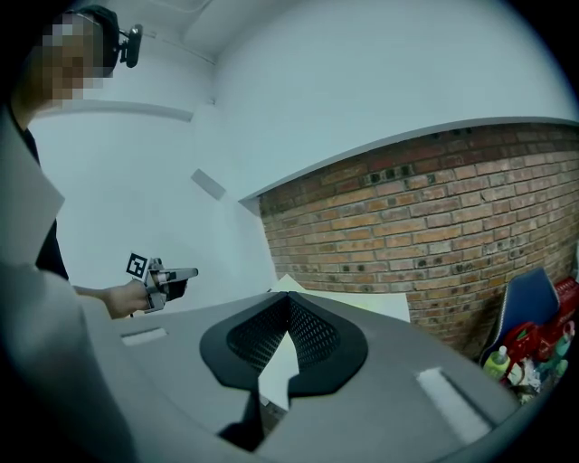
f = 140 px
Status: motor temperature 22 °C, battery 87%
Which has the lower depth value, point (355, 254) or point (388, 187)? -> point (388, 187)
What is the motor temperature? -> 22 °C
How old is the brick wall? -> I can't tell the wall's age from a photo.
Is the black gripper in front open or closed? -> It looks open.
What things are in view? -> Brick wall, white walls, grey table, black gripper, person, handheld device with a marker, blue panel, red items, bottles
